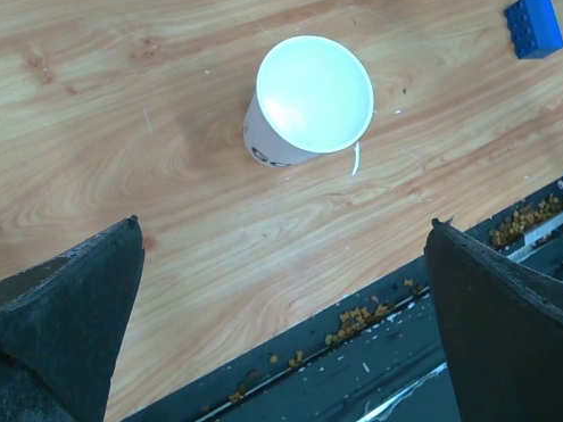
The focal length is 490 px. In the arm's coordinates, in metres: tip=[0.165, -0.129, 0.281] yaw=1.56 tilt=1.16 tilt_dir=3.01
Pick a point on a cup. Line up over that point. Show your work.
Cup: pixel (311, 107)
Where the gripper would land: (189, 272)
Gap right in the image ~ 0.067 m
Gap up in the image ~ 0.112 m
Image right, in the arm's axes = (cos(yaw), sin(yaw)) = (cos(1.56), sin(1.56)) = (0.011, 1.000)
Image up, in the arm's axes = (-sin(yaw), cos(yaw)) = (-1.000, 0.011)
Move = gap right * image right + gap up * image up = 0.067 * (0.011, 1.000) + 0.112 * (-1.000, 0.011) = (-0.111, 0.068) m
New position = tip + move = (0.165, -0.129) + (-0.111, 0.068) = (0.054, -0.061) m
Length of the move = sqrt((-0.111)**2 + 0.068**2) = 0.130 m
Lined up already (within 0.02 m)? 0.130 >= 0.02, so no
